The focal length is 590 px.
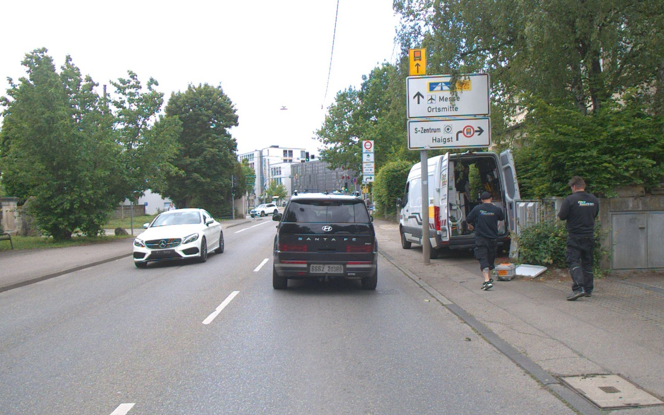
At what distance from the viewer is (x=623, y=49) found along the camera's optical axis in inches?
484

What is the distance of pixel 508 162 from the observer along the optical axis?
14.3 m

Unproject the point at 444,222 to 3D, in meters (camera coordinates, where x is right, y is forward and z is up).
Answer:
(2.70, 14.25, -0.35)

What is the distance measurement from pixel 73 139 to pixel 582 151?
62.1 feet

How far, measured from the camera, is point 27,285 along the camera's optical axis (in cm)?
1309

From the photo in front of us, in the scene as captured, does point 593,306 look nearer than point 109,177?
Yes

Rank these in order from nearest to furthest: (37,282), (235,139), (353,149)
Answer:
(37,282) < (353,149) < (235,139)

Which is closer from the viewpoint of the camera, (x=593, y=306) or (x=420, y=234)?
(x=593, y=306)

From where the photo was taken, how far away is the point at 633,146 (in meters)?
11.2

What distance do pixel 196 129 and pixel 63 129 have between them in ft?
93.7

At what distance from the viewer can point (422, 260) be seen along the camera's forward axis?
15415 millimetres

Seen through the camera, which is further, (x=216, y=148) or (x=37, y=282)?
(x=216, y=148)

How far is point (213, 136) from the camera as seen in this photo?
49.8m

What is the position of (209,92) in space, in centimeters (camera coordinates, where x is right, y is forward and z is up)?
(-1045, 5069, 939)

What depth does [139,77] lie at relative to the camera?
25819 mm

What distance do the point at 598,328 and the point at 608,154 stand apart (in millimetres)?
5734

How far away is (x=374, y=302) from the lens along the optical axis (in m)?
9.48

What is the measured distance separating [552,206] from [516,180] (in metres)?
1.52

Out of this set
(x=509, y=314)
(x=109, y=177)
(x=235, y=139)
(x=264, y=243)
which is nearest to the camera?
(x=509, y=314)

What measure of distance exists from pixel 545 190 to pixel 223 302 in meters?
7.35

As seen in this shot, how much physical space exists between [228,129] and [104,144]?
27.6 meters

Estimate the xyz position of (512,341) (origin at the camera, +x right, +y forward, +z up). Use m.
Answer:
(1.99, 6.58, -1.42)

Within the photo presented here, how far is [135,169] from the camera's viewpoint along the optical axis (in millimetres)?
26351
